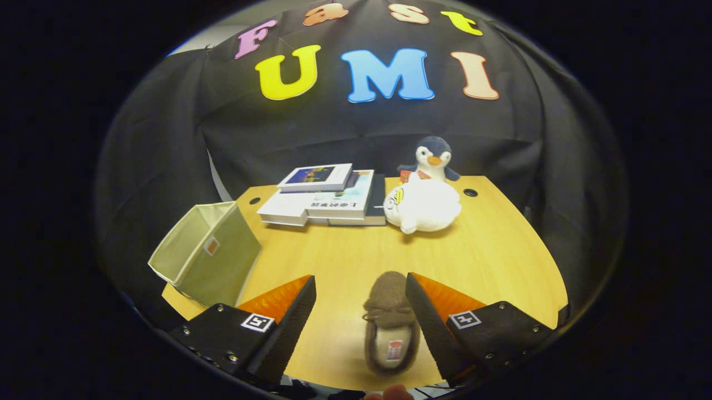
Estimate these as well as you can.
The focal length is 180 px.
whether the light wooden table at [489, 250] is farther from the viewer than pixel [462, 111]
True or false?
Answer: false
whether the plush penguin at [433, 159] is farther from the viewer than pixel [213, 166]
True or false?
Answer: false
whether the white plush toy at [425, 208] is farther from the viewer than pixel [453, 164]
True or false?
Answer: false
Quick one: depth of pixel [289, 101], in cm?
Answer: ~62 cm
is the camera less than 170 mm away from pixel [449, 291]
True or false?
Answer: true
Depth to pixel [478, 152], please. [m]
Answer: ~0.65 m
